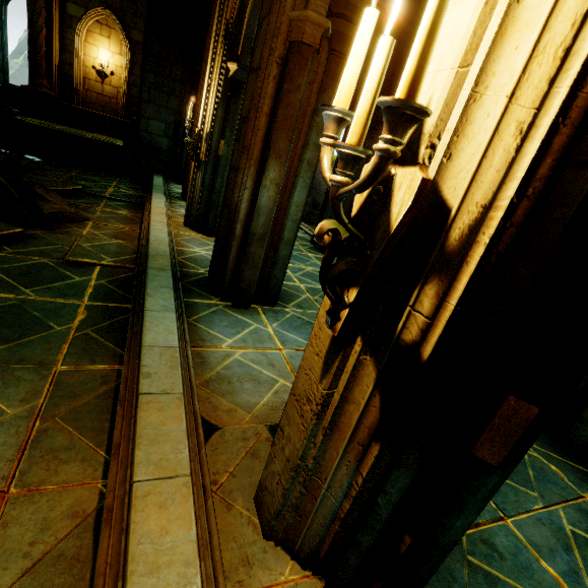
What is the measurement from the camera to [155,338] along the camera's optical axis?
2.71 meters

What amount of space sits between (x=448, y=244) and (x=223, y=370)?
227 cm

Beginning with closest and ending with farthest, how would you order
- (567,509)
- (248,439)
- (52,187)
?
1. (248,439)
2. (567,509)
3. (52,187)

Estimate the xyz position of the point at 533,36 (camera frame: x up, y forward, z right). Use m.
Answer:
(0.65, 0.84, 0.60)

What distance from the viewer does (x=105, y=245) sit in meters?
5.03

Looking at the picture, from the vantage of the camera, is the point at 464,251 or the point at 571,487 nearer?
the point at 464,251

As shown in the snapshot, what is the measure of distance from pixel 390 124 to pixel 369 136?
6.86 meters

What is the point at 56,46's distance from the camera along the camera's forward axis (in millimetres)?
13213

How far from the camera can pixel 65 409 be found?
7.54 ft

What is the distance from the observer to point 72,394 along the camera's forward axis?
244 centimetres

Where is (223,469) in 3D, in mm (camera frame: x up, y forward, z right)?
(-1075, 1971, -433)

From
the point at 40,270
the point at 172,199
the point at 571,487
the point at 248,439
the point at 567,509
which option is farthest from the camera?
the point at 172,199

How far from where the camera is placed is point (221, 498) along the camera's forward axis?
181cm

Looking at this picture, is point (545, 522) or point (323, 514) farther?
point (545, 522)

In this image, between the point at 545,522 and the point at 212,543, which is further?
the point at 545,522

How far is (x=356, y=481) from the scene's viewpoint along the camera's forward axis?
54.6 inches

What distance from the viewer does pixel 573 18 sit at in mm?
801

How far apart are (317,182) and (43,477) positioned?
15.0 meters

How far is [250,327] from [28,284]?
256 cm

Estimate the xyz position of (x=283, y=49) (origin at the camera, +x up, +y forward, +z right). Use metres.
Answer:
(2.29, 3.05, -0.10)

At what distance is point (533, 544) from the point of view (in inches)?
84.8

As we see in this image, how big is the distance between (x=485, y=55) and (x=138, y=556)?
2.14 meters

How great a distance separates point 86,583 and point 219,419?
41.0 inches
